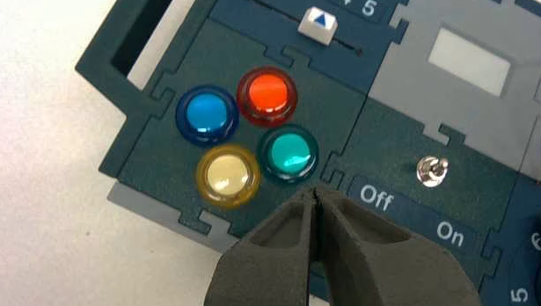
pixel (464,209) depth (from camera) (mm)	206
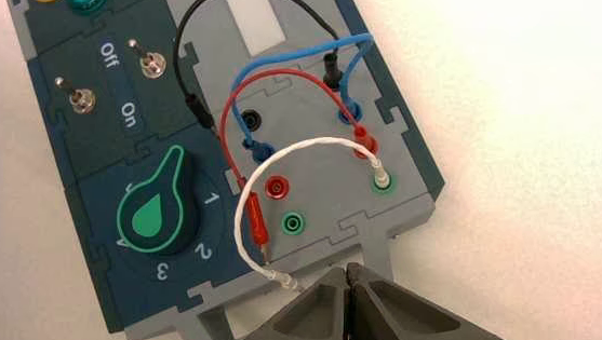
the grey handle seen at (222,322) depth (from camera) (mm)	286
